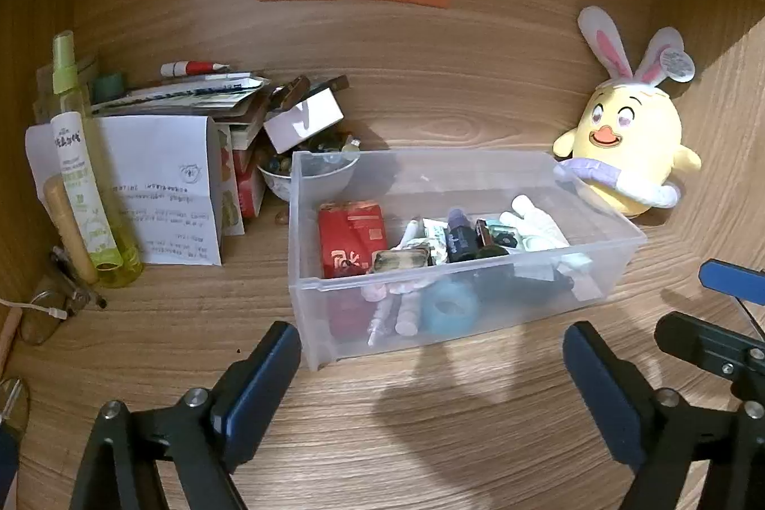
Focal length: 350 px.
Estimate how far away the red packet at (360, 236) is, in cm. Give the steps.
Real span ≈ 5.5 cm
Opposite edges: (320, 241), (386, 234)
Span in the image = √((386 - 320)² + (241 - 234)²) = 66 px
Distance from the camera = focal length · real span / span in the image = 350 · 5.5 / 66 = 29.2 cm
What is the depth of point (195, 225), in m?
0.237
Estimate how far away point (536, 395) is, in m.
0.202
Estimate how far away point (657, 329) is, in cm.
12.1
